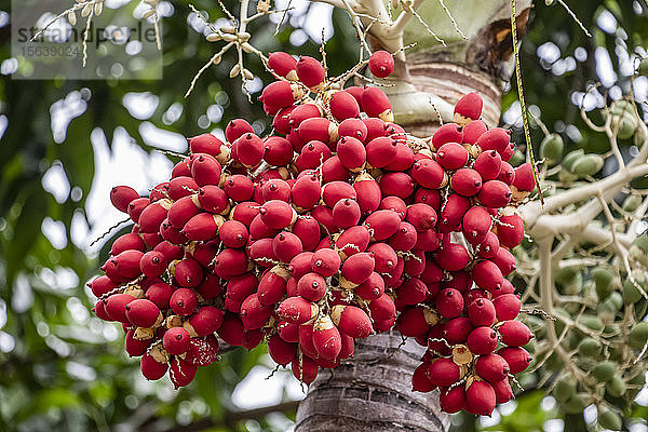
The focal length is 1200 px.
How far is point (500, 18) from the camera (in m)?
1.27
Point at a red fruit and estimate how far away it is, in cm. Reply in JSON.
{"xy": [326, 338], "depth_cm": 91.4}
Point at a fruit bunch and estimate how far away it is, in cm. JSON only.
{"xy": [329, 240], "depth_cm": 95.5}
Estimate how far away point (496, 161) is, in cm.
98.6
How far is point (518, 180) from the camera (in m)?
1.02
